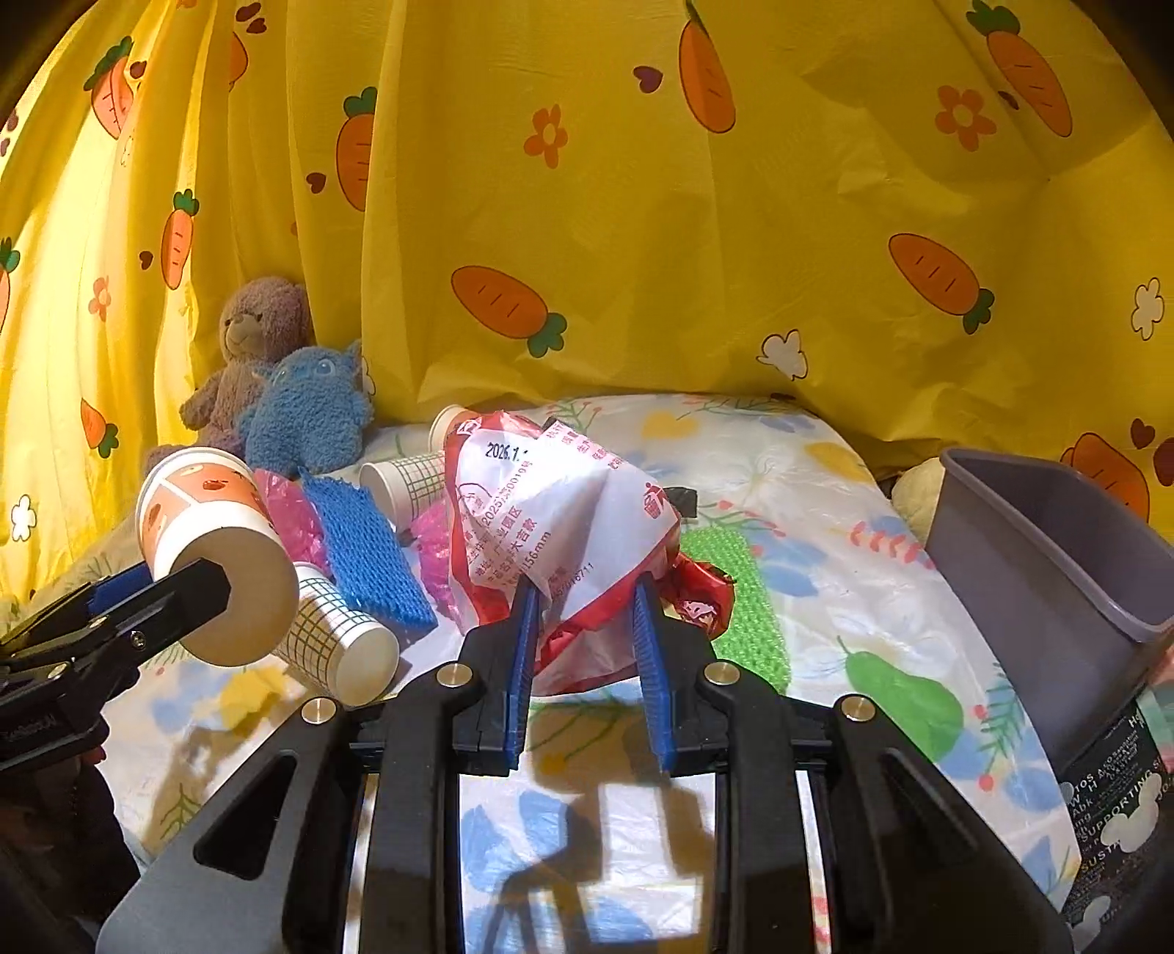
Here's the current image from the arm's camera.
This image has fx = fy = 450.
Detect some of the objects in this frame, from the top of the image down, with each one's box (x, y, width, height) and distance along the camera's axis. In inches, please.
- brown teddy bear: [146, 277, 167, 194], 21.3 in
- blue plush toy: [237, 342, 136, 135], 19.3 in
- pink plastic package: [254, 470, 78, 106], 11.5 in
- blue mesh sponge: [302, 473, 135, 157], 10.2 in
- pink plastic package: [411, 499, 45, 121], 12.8 in
- green mesh sponge: [681, 526, 110, 167], 8.3 in

